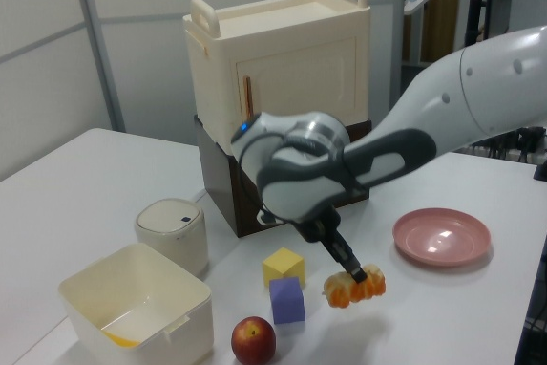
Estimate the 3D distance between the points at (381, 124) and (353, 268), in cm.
35.1
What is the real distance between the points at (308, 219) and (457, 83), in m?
0.271
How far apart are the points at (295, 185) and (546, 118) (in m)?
0.305
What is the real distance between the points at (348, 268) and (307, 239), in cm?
8.3
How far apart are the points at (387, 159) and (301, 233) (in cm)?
30.0
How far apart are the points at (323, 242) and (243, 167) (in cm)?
18.5
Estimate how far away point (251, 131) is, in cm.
86.8
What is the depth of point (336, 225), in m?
0.960
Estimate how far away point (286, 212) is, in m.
0.794
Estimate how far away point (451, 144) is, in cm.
69.2
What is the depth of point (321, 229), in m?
0.950
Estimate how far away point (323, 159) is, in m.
0.751
